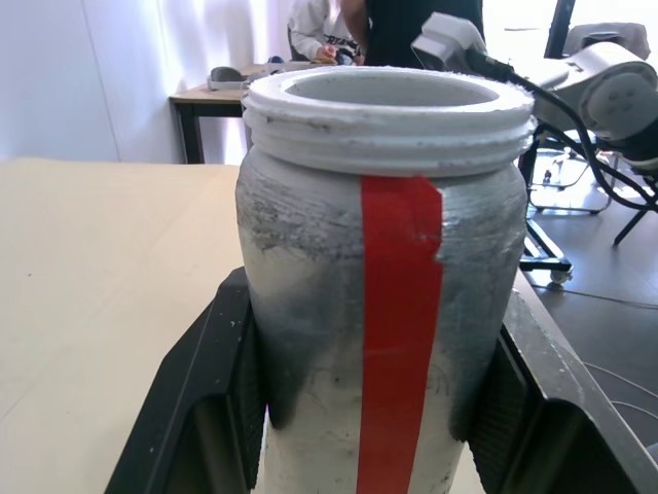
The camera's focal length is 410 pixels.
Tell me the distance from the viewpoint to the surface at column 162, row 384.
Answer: 6.0 centimetres
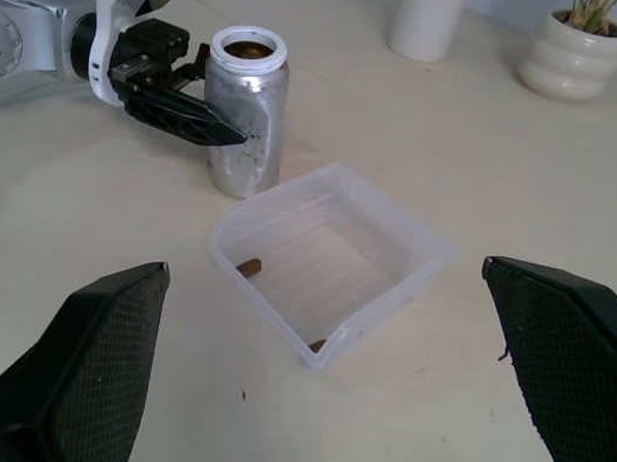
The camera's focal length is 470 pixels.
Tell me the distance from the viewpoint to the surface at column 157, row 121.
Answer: 31.4 centimetres
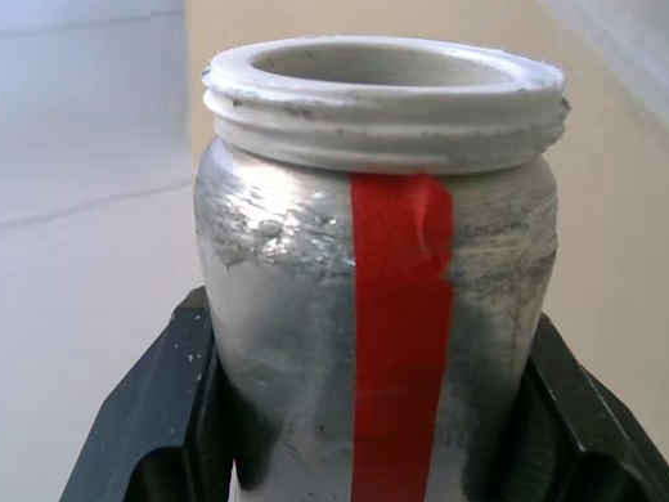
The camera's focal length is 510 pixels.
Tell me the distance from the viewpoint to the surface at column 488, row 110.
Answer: 5.3 centimetres
